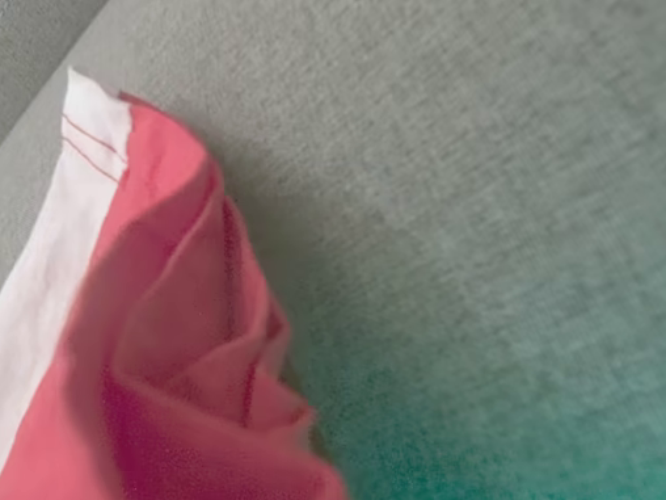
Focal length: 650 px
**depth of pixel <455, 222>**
Approximately 3.6 inches.

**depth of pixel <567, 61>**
Approximately 3.4 inches.

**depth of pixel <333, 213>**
Approximately 4.1 inches.

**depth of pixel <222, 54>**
Approximately 5.2 inches.

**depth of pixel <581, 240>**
Approximately 3.2 inches.

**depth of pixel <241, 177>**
Approximately 4.7 inches.

